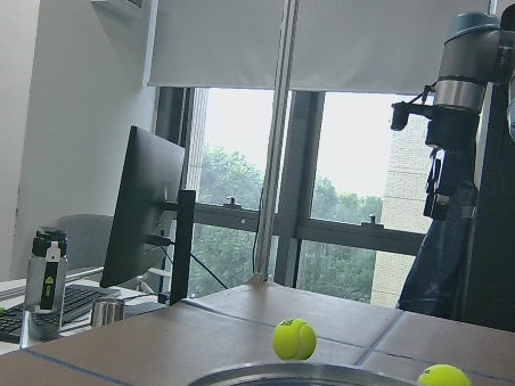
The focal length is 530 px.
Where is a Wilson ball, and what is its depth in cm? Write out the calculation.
Pixel: (294, 336)
Edges: (272, 338), (316, 338)
Size in pixels = 316 - 272 = 44 px
True size ≈ 6.5 cm
Depth = focal length · true size / size in pixels = 530 · 6.5 / 44 = 78.3 cm
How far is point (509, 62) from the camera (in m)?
0.79
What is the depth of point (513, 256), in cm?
206.1
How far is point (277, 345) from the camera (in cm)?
78.5
